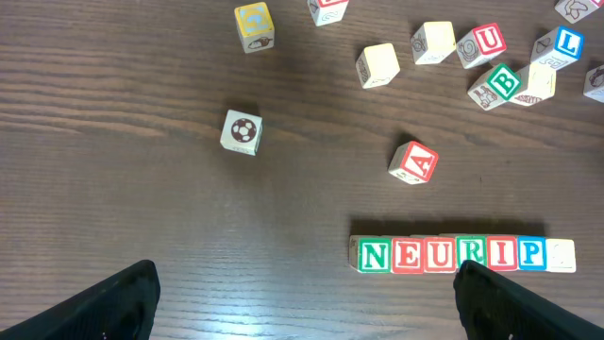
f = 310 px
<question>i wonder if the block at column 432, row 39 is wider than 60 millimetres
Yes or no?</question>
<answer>no</answer>
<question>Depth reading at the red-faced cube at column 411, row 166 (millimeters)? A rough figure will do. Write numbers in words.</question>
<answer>two hundred seventy-seven millimetres</answer>
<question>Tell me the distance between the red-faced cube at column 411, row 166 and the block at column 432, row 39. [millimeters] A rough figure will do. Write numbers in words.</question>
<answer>one hundred thirty millimetres</answer>
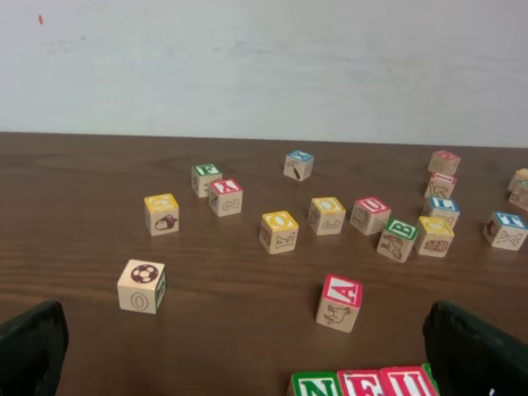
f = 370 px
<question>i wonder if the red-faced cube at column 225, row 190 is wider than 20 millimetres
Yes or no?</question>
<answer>yes</answer>
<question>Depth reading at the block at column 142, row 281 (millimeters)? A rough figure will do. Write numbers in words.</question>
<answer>two hundred eighty-seven millimetres</answer>
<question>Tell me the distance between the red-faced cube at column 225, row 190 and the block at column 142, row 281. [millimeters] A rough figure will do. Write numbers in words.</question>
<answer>one hundred sixty millimetres</answer>
